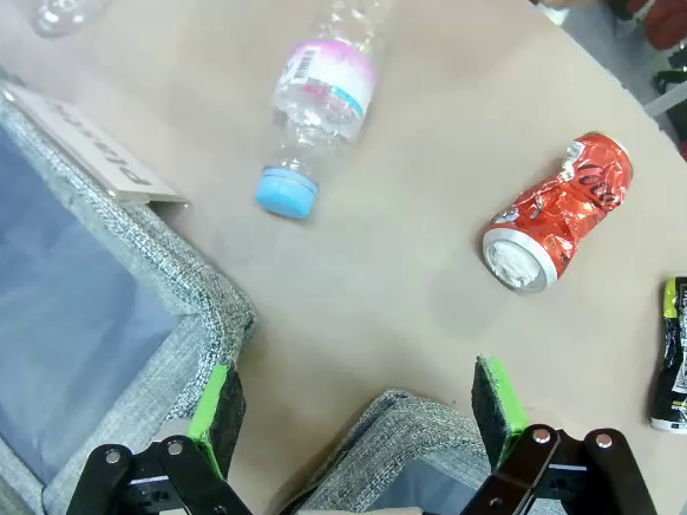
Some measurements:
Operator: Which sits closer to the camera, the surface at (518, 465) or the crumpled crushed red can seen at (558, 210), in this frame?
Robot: the surface at (518, 465)
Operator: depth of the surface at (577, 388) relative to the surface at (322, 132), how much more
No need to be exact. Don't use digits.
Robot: four centimetres
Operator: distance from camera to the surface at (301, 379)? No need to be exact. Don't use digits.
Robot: twenty-five centimetres
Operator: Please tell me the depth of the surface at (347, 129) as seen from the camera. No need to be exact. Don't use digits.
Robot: twenty-four centimetres
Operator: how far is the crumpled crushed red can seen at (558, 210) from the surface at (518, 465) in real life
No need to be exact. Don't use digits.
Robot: twenty centimetres
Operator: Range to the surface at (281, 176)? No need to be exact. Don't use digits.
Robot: twenty-two centimetres
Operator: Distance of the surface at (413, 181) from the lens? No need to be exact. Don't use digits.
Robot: twenty-eight centimetres
